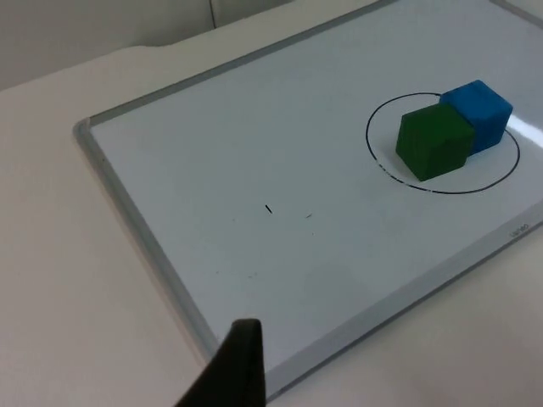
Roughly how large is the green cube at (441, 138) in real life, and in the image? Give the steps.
Actual span ≈ 7.5 cm
Endpoints: (397, 153), (472, 128)
Span in pixels = √((472 − 397)² + (153 − 128)²) = 79 px
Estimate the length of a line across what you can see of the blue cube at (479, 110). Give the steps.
Actual span ≈ 6.9 cm
Endpoints: (465, 85), (498, 142)
Span in pixels = √((498 − 465)² + (142 − 85)²) = 66 px
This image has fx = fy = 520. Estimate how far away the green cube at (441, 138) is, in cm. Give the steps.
Depth = focal length × actual span / span in pixels = 520 × 7.5 / 79 = 49.4 cm
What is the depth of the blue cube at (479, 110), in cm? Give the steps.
Depth = focal length × actual span / span in pixels = 520 × 6.9 / 66 = 54.4 cm
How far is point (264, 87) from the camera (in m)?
0.634
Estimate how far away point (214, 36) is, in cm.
72.2
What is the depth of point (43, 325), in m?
0.437
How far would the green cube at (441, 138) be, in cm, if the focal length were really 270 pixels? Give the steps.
Depth = focal length × actual span / span in pixels = 270 × 7.5 / 79 = 25.6 cm
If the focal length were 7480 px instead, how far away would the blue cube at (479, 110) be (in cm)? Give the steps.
Depth = focal length × actual span / span in pixels = 7480 × 6.9 / 66 = 782.0 cm
